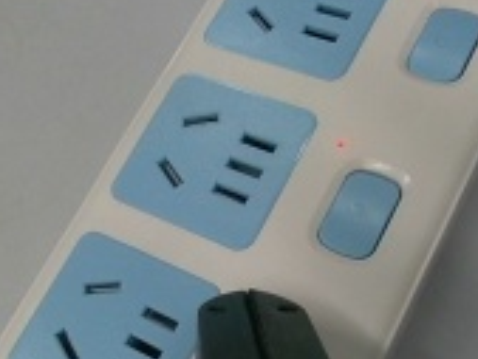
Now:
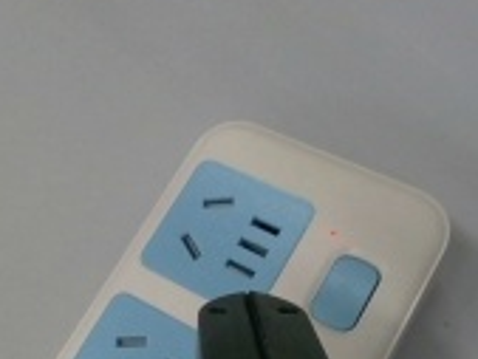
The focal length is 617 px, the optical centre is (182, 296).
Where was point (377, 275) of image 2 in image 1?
out of view
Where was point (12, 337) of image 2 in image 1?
[51, 176]
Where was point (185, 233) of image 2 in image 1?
[252, 7]
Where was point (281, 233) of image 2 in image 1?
out of view
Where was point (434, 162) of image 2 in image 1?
out of view
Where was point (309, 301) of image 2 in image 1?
[405, 57]
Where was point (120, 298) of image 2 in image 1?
[182, 80]
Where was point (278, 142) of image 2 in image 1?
out of view
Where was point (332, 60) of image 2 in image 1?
out of view
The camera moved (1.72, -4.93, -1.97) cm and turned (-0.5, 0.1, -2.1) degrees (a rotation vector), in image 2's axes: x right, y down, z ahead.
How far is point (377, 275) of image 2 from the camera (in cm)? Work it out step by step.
In image 1: out of view, so can't triangulate
Estimated depth ≈ 14.3 cm
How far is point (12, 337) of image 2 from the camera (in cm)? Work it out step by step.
In image 1: (51, 176)
Lens distortion: small
Corrected for the turn = (51, 176) rotated by (0.5, -0.1, 2.1) degrees = (54, 166)
Parallax in y = 166 − 337 = -171 px
Pixels from centre = 166 − 296 = -130 px
Depth = (focal length × move down − pixels from centre × move ahead) ÷ parallax = (617 × (-4.93) − (-130) × (-1.97)) ÷ (-171) = (-3041.81 − 256.1) ÷ (-171) = -3297.91 ÷ (-171) = 19.3 cm
